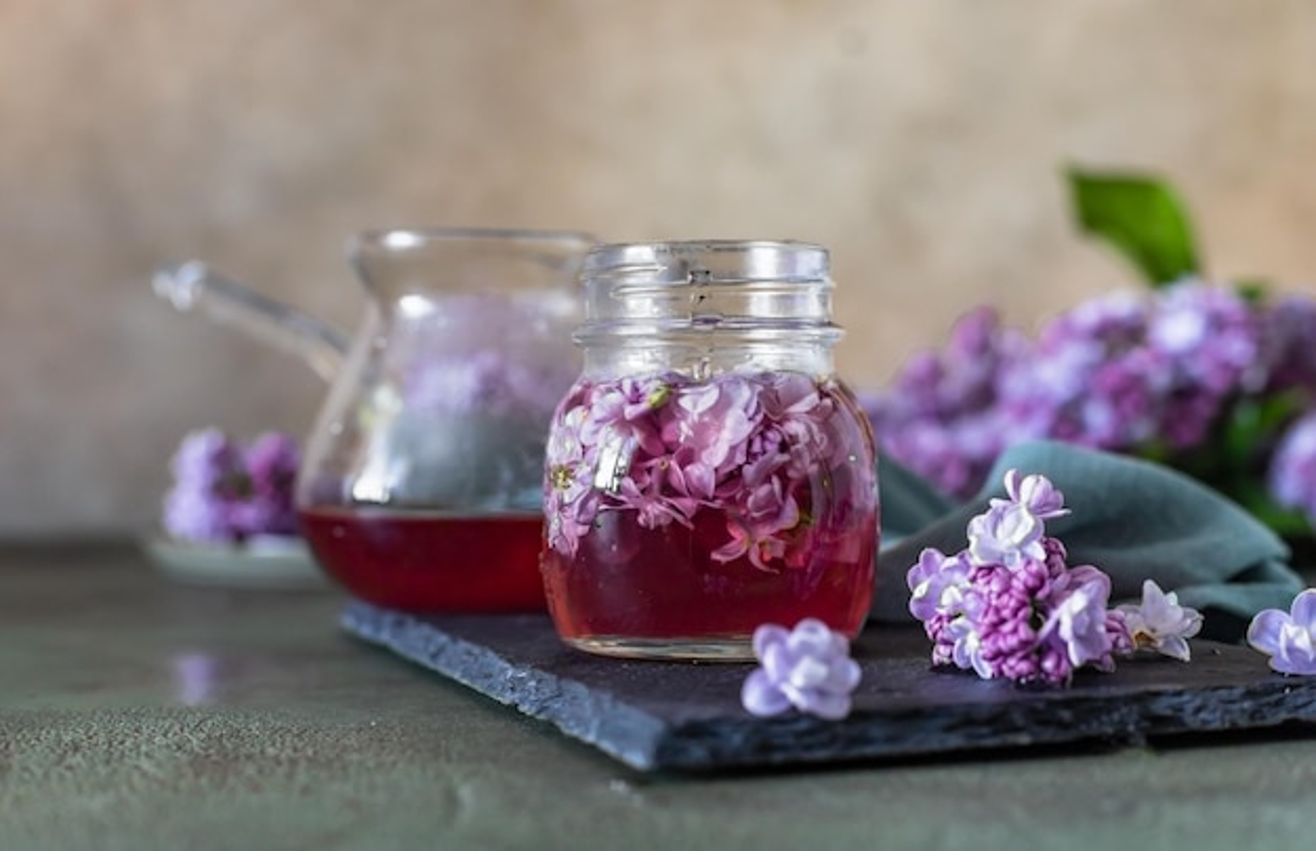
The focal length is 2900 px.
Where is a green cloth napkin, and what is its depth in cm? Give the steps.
Location: (1104, 534)
Edges: (881, 505), (1285, 555)
Apparent size = √((1285 - 881)² + (555 - 505)²) = 407 px
Physical size ≈ 10.9 cm
Depth = focal length × physical size / apparent size = 2900 × 10.9 / 407 = 77.7 cm
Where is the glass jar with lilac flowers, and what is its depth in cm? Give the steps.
Location: (705, 457)
Edges: (692, 654), (722, 242)
Apparent size = √((722 - 692)² + (654 - 242)²) = 413 px
Physical size ≈ 9.5 cm
Depth = focal length × physical size / apparent size = 2900 × 9.5 / 413 = 66.7 cm
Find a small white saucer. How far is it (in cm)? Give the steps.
Location: (238, 564)
Edges: (148, 553), (322, 572)
Apparent size = √((322 - 148)² + (572 - 553)²) = 175 px
Physical size ≈ 5.9 cm
Depth = focal length × physical size / apparent size = 2900 × 5.9 / 175 = 97.8 cm
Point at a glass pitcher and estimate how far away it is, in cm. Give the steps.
Location: (432, 410)
Edges: (423, 608), (440, 230)
Apparent size = √((440 - 423)² + (608 - 230)²) = 378 px
Physical size ≈ 10.4 cm
Depth = focal length × physical size / apparent size = 2900 × 10.4 / 378 = 79.8 cm
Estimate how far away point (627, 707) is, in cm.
61.8
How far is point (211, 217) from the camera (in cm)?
114.7
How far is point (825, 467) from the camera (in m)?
0.67
